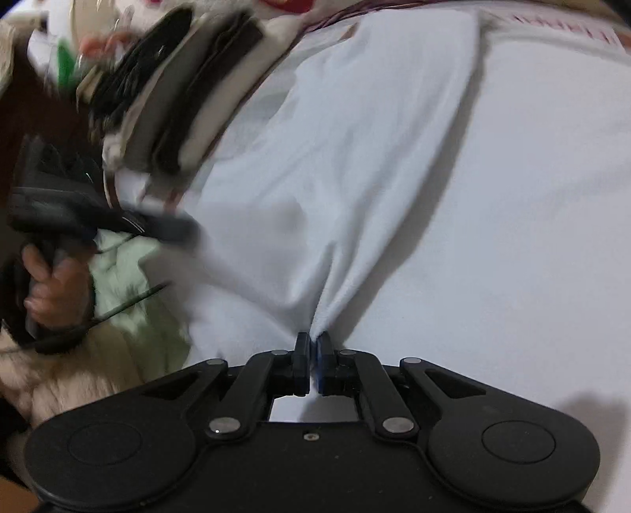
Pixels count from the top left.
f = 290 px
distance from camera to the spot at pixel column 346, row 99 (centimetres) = 25.4
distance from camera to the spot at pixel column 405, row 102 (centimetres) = 20.3
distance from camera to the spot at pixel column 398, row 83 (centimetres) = 21.7
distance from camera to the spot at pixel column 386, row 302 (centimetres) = 16.0
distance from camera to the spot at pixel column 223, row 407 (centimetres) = 6.1
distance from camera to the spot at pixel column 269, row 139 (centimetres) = 31.5
